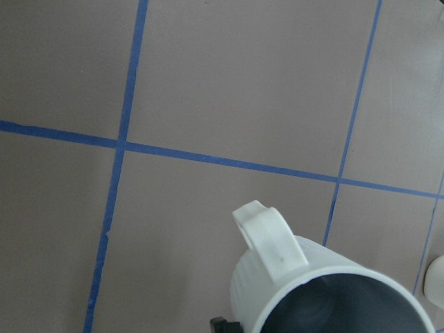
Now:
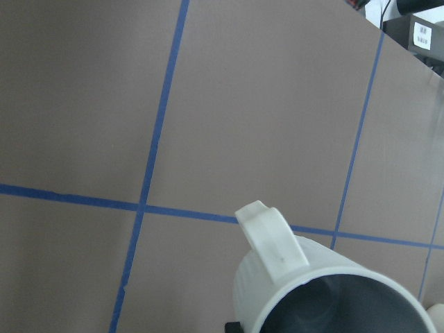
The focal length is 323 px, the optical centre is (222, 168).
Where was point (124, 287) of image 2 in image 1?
[107, 233]
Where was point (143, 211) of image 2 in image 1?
[123, 149]
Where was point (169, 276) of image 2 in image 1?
[158, 222]
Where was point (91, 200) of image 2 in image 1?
[62, 135]
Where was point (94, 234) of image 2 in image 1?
[68, 173]
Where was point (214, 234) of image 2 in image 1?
[206, 177]
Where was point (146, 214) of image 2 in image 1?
[127, 153]
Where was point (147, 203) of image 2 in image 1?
[127, 140]
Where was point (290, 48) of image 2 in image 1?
out of view
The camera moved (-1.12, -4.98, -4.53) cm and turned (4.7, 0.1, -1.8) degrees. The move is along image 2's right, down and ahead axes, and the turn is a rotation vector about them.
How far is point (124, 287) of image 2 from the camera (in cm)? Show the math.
Match in image 1: (107, 233)
Lens distortion: small
With the camera's turn undone = (107, 233) rotated by (-4.7, -0.1, 1.8) degrees = (102, 257)
Shift in y = 257 - 287 = -30 px
Pixels from centre = 257 - 168 = 89 px
Depth = (focal length × move down - pixels from centre × move ahead) / shift = (323 × (-4.98) - 89 × (-4.53)) / (-30) = (-1608.54 - (-403.17)) / (-30) = -1205.37 / (-30) = 40.2 cm
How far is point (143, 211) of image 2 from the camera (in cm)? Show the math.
Match in image 1: (123, 149)
Lens distortion: small
With the camera's turn undone = (123, 149) rotated by (-4.7, -0.1, 1.8) degrees = (123, 172)
Shift in y = 172 - 211 = -39 px
Pixels from centre = 172 - 168 = 4 px
Depth = (focal length × move down - pixels from centre × move ahead) / shift = (323 × (-4.98) - 4 × (-4.53)) / (-39) = (-1608.54 - (-18.12)) / (-39) = -1590.42 / (-39) = 40.8 cm
